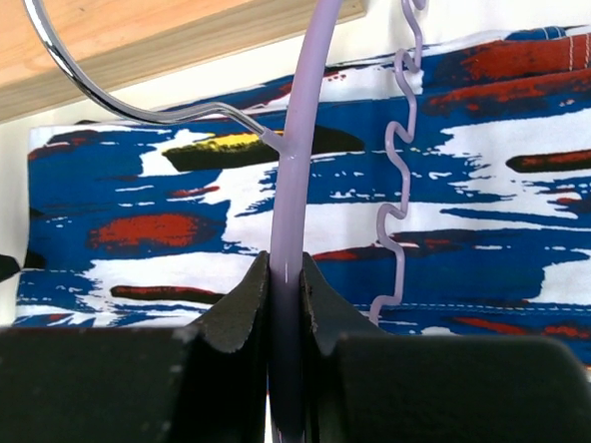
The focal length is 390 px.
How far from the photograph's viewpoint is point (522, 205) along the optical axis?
0.676ft

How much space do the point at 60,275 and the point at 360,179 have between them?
0.855 ft

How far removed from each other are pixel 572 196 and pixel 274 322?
0.173 metres

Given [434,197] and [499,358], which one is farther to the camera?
[434,197]

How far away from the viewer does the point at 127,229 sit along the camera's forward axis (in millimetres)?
312

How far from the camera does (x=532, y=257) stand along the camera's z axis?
199 millimetres

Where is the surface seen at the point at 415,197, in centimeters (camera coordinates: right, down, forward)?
(7.2, -1.5, 23.4)

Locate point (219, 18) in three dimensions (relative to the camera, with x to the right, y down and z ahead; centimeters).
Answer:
(-5.4, -14.5, 27.3)

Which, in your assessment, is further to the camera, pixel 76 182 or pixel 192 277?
pixel 76 182

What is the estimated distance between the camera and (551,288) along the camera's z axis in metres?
0.192

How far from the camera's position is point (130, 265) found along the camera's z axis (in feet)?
0.991

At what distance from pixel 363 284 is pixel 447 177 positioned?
0.263 ft

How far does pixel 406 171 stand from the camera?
235mm

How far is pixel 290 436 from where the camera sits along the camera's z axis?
0.108m

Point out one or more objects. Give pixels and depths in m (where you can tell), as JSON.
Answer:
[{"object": "hanger", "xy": [293, 176]}, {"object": "trousers", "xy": [150, 234], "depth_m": 0.302}]

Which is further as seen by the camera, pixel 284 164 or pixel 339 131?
pixel 339 131

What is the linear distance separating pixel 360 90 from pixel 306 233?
0.099 meters

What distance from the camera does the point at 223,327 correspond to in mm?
80
